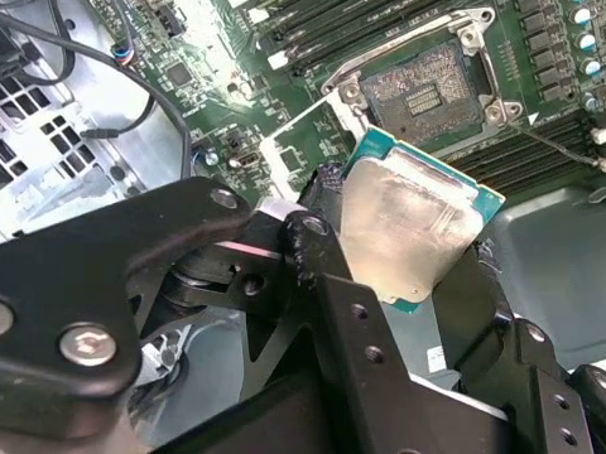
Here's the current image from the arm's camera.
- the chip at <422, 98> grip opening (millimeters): 58
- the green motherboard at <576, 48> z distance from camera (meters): 0.273
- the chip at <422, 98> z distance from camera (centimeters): 28.9
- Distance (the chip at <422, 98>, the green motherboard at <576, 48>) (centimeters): 8.8
